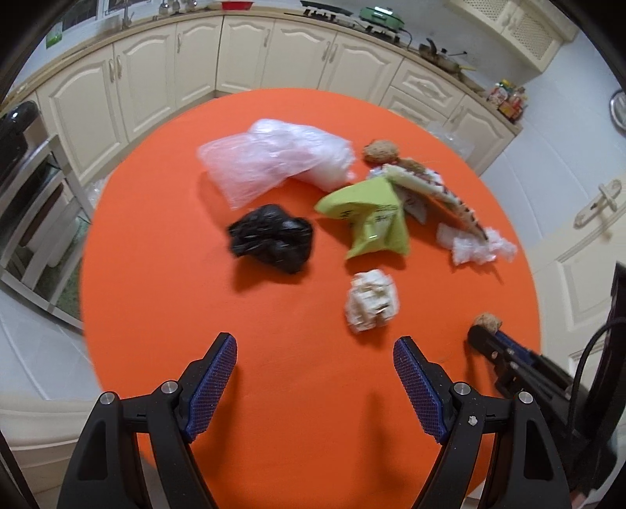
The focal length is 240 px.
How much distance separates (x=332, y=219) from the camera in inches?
9.78

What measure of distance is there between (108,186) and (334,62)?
1.555 meters

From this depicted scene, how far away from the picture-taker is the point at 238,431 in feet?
0.476

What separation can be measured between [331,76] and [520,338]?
65.32 inches

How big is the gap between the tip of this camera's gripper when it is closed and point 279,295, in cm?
7.7

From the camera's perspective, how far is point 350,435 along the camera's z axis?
0.532ft

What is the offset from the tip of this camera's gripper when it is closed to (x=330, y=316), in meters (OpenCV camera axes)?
(0.013, 0.000, 0.072)

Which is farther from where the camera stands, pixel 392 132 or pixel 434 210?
pixel 392 132

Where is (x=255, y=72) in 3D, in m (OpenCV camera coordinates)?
(-0.415, -1.437, 1.293)

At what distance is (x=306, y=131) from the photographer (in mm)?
249

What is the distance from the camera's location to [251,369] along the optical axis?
169 millimetres

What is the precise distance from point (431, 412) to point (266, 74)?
6.338 ft

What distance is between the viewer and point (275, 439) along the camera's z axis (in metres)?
0.149

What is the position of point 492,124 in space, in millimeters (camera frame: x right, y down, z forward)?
(1082, -915, 1006)

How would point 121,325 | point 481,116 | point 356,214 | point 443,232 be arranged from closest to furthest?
point 121,325
point 356,214
point 443,232
point 481,116

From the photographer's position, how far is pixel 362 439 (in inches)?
6.40

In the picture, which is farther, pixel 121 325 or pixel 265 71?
pixel 265 71

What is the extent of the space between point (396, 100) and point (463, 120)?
0.439 meters

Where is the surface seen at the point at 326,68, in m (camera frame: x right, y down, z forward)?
(0.074, -1.295, 1.164)

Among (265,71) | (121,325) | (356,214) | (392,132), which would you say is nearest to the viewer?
(121,325)

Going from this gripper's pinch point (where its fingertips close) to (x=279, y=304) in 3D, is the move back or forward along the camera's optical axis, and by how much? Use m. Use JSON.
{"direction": "forward", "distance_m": 0.066}

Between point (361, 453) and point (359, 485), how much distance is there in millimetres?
30

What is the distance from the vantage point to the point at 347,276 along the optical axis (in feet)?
0.734

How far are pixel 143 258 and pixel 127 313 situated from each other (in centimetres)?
5.0

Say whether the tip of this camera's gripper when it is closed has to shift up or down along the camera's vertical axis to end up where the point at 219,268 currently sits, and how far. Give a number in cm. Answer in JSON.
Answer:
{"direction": "up", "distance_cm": 4.0}

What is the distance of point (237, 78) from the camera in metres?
1.363

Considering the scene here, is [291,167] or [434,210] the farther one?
[434,210]
